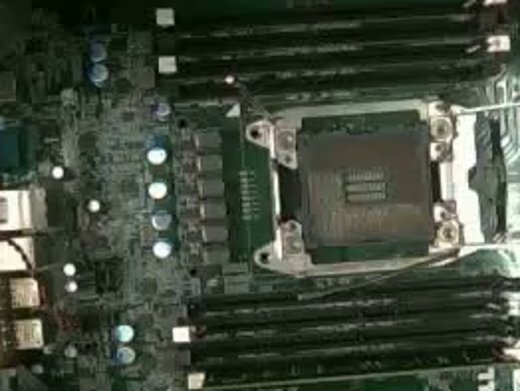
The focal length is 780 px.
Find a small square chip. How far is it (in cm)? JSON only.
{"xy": [368, 179], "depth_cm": 35.0}
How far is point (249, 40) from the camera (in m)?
0.347
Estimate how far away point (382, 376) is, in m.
0.353
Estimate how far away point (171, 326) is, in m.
0.351
